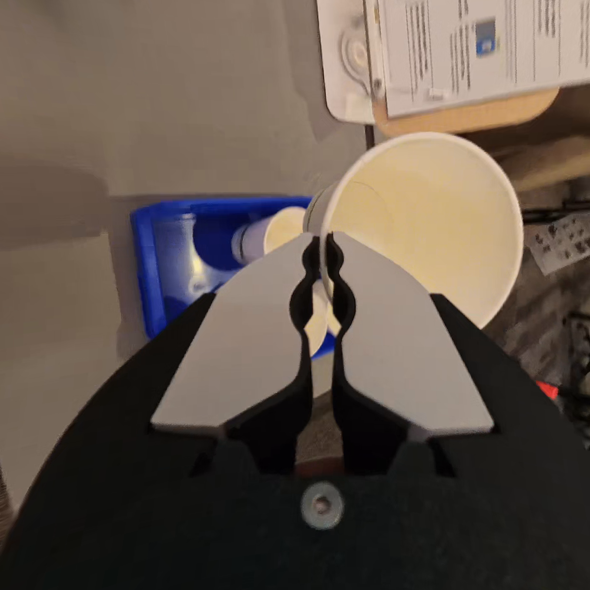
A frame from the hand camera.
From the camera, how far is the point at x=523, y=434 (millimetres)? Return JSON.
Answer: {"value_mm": 61}
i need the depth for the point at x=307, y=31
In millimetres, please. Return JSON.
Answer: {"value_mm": 522}
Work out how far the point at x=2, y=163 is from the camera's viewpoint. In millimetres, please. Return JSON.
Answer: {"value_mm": 352}
